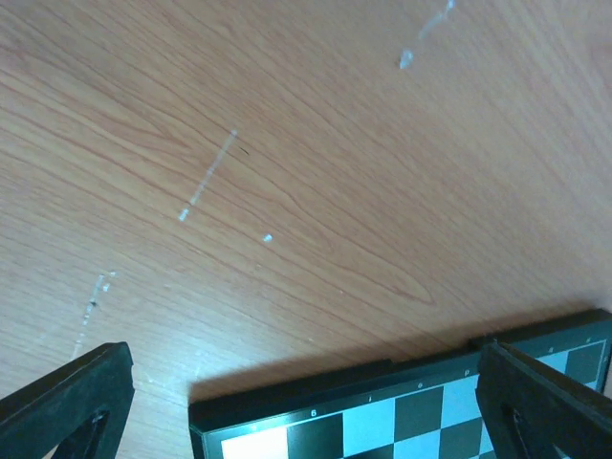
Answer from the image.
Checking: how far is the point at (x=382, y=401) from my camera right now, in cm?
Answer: Maybe 20.6 cm.
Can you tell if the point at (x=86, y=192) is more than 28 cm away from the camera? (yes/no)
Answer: No
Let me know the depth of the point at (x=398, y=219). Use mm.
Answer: 198 mm or so.
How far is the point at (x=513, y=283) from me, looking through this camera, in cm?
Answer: 23.3 cm from the camera.
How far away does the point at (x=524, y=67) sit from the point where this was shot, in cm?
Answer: Somewhere near 19.5 cm.
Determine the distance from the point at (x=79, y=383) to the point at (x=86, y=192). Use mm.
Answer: About 104 mm apart.
